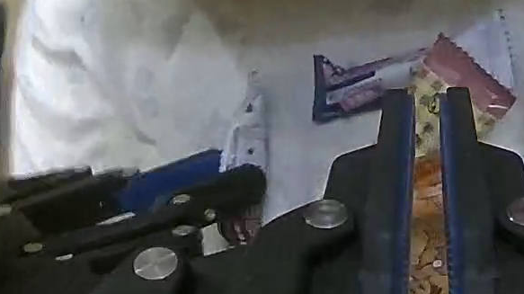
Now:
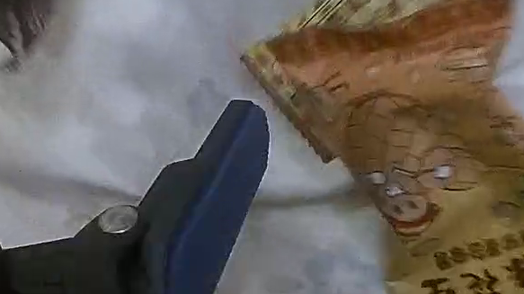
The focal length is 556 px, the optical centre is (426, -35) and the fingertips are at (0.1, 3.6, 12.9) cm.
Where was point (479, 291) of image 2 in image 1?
out of view
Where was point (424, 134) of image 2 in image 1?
[420, 239]
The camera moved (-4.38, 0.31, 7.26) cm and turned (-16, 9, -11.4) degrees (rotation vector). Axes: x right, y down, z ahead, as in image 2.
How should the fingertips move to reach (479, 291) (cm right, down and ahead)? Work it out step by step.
In image 1: out of view, so can't triangulate
Depth by eye ≈ 12.1 cm
Right of the camera ≈ 1.3 cm
Down from the camera ≈ 8.1 cm
Offset = (right, down, depth) − fingertips = (1.3, 8.1, 12.1) − (0.1, 3.6, 12.9) = (1.2, 4.5, -0.8) cm
Between the fingers? no
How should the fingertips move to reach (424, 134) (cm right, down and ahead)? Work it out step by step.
In image 1: (420, 239)
Lens distortion: large, but it has little effect on this depth
Without the rotation = (420, 239) rotated by (16, -9, 11.4) degrees = (300, 55)
Parallax in x = 300 − 424 = -124 px
Pixels from centre = 300 − 426 = -126 px
Depth = (focal length × move right − pixels from centre × move ahead) ÷ parallax = (556 × (-4.38) − (-126) × 7.26) ÷ (-124) = (-2435.28 − (-914.76)) ÷ (-124) = -1520.52 ÷ (-124) = 12.3 cm
Right of the camera ≈ 0.0 cm
Down from the camera ≈ 3.9 cm
Offset = (right, down, depth) − fingertips = (0.0, 3.9, 12.3) − (0.1, 3.6, 12.9) = (-0.1, 0.3, -0.6) cm
Between the fingers? yes
